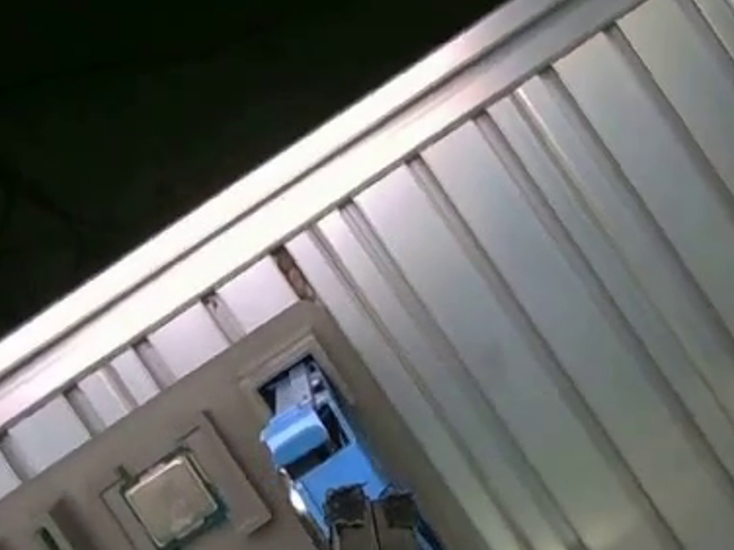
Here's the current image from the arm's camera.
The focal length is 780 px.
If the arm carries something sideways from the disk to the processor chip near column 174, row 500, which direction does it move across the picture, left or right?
left

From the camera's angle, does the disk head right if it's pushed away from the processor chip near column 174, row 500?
yes

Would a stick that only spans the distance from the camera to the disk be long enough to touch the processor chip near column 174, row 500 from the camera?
no

